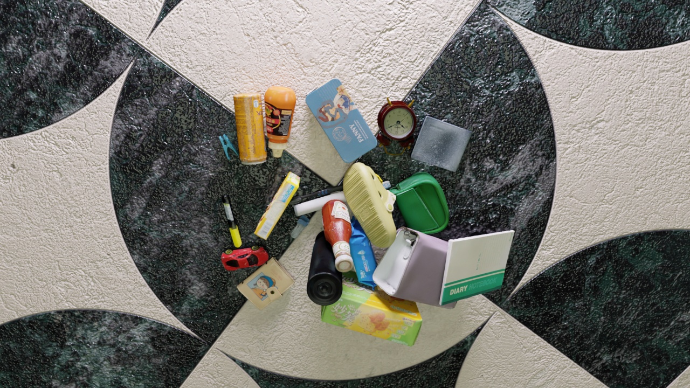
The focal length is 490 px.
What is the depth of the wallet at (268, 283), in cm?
116.0
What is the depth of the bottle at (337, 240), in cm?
101.3
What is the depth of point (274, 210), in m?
1.058
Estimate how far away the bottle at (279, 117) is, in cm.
104.5
